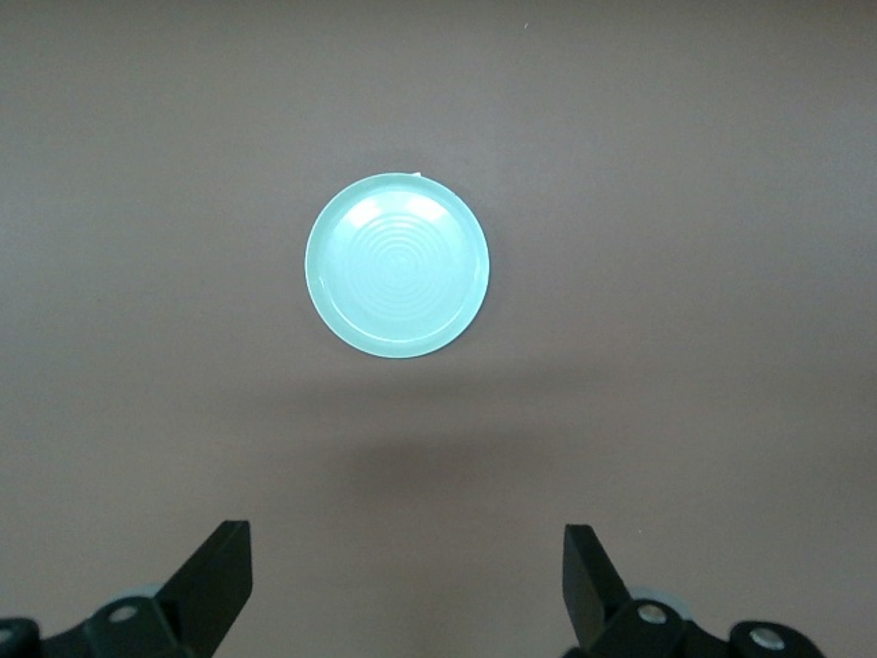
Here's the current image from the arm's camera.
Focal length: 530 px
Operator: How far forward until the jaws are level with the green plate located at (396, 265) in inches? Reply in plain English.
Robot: 15.2 in forward.
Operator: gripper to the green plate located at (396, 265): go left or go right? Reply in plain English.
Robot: Hmm, left.
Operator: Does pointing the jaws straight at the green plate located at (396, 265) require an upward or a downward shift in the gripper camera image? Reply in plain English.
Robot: Needs to go up.
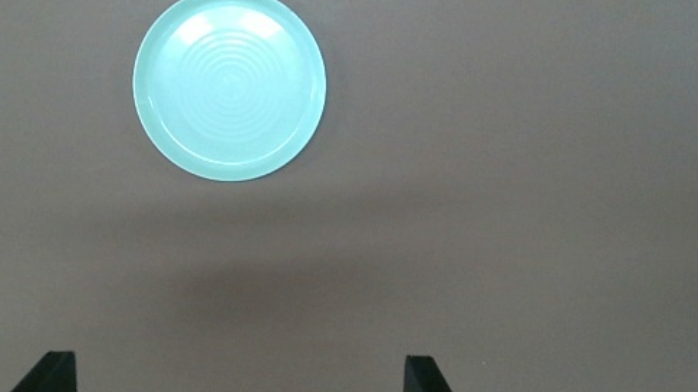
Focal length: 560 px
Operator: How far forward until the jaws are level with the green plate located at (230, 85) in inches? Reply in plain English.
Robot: 15.2 in forward.
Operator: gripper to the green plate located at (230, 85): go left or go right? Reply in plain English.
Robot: Hmm, left.
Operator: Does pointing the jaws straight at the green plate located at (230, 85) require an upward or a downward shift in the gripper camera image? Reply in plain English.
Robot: Needs to go up.
